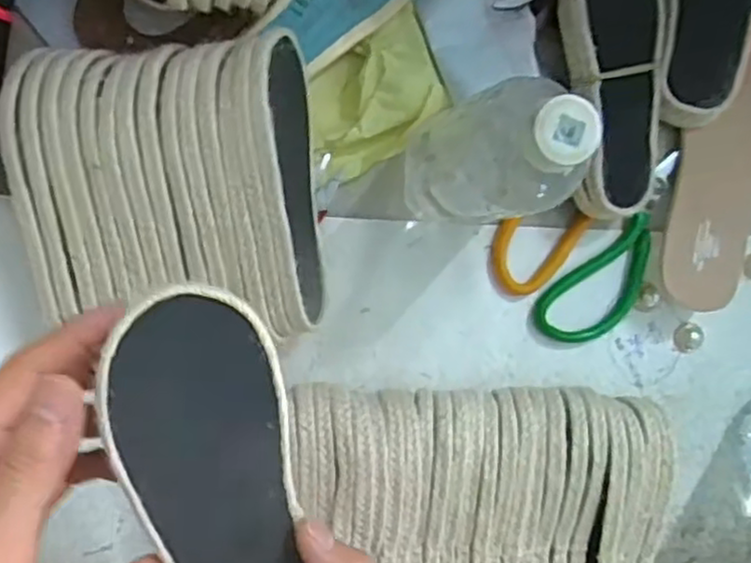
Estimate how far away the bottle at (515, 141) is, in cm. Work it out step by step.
Edge pixels: (403, 151), (598, 149)
Real size: about 10.6 cm
Apparent size = sqrt((598 - 403)^2 + (151 - 149)^2) = 195 px
Focal length: about 730 px
Depth = focal length * real size / apparent size = 730 * 10.6 / 195 = 39.7 cm
